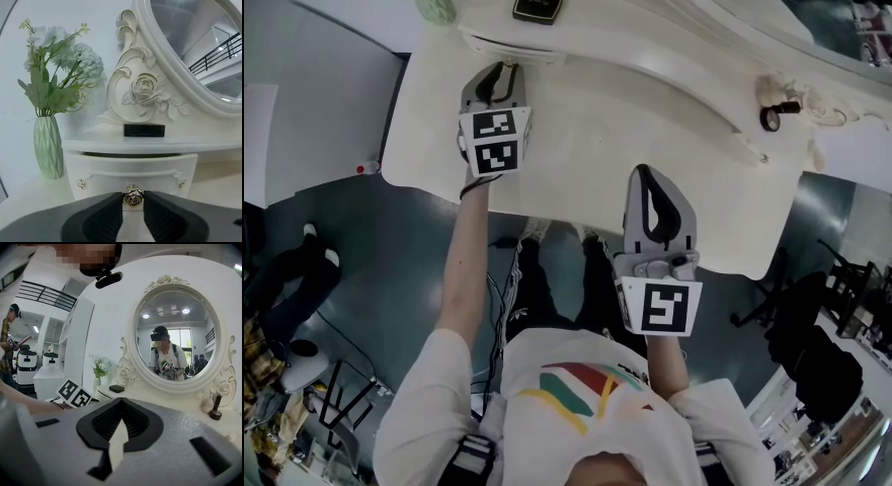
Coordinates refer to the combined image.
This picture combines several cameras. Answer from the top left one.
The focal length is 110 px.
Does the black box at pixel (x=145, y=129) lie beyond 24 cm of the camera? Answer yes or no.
No.
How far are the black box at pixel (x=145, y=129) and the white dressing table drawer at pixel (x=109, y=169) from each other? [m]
Approximately 0.076 m.
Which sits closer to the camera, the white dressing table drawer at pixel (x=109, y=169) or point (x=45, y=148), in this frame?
The white dressing table drawer at pixel (x=109, y=169), it seems.
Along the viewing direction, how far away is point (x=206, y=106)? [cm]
About 22.6 cm from the camera.
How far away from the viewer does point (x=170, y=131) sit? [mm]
Looks like 241 mm.
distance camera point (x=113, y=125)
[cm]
Somewhere near 24.7 cm.
